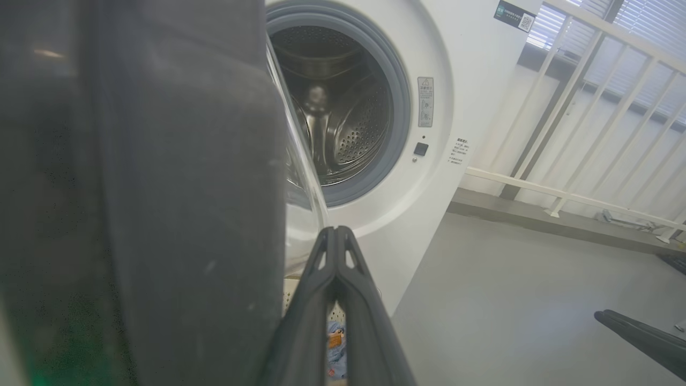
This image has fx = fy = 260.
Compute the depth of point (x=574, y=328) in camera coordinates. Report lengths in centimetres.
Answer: 78.6cm
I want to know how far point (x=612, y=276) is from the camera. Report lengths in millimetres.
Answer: 1109mm
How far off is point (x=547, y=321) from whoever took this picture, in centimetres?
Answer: 78.9cm
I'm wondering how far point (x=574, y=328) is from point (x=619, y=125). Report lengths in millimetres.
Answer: 937mm
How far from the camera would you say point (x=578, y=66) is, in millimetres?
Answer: 1009mm
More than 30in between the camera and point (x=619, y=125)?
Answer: yes
